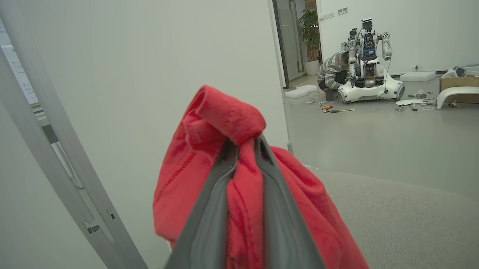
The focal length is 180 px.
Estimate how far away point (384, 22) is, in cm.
239.1
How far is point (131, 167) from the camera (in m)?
0.513
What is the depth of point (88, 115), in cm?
43.4
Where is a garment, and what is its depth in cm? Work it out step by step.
Position in the image: (330, 67)
Endpoints: (329, 58), (335, 89)
Span in pixels = √((335 − 329)² + (89 − 58)²) = 32 px
Actual span ≈ 48.4 cm
Distance from the camera = focal length × actual span / span in pixels = 180 × 48.4 / 32 = 272.2 cm
